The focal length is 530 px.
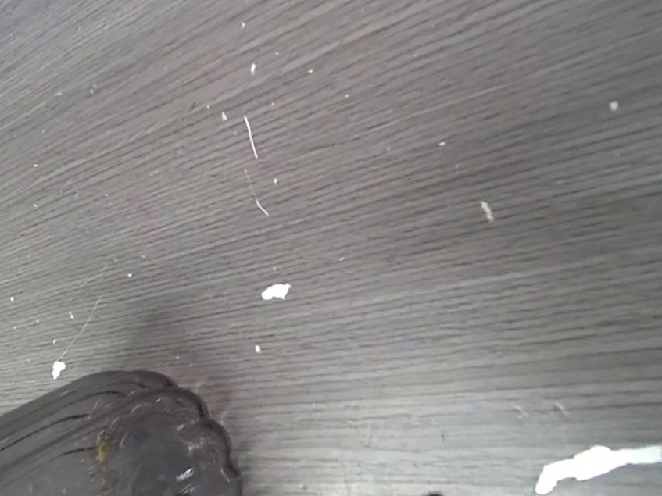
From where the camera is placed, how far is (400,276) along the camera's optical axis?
17.4 cm

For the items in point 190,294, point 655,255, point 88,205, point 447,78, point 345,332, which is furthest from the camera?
point 88,205

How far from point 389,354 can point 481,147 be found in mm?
69

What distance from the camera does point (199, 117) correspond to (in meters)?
0.215

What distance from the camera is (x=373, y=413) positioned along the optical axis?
0.181 metres

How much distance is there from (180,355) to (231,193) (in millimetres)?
69

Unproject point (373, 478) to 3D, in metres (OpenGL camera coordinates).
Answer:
(0.014, -0.072, -0.182)

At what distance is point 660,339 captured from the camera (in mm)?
140

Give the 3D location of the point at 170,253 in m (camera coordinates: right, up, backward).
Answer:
(-0.069, -0.002, -0.226)

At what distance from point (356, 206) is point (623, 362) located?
9.0 centimetres

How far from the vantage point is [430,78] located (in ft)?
0.547

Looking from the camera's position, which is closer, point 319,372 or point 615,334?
point 615,334

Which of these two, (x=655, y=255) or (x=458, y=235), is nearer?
(x=655, y=255)

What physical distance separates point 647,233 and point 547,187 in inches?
1.07

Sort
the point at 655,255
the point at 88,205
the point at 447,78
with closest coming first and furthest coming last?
the point at 655,255 → the point at 447,78 → the point at 88,205

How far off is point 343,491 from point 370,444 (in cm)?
2.0

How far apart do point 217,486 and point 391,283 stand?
100 mm

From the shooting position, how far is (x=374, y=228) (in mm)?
179

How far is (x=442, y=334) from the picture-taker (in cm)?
16.8

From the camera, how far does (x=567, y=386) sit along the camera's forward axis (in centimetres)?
15.1

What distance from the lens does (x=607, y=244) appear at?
144mm

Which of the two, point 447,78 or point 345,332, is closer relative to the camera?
point 447,78

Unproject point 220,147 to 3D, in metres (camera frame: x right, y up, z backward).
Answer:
(-0.045, 0.039, -0.211)
